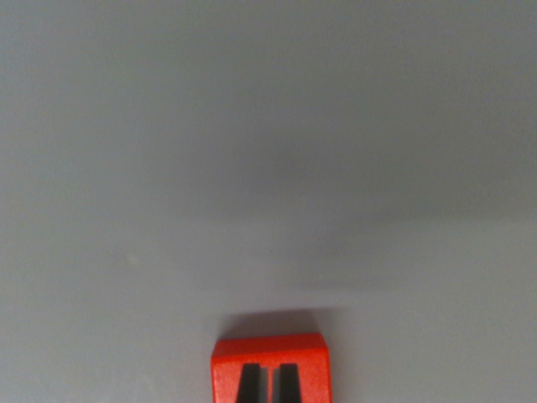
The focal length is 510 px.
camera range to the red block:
19.2 cm.
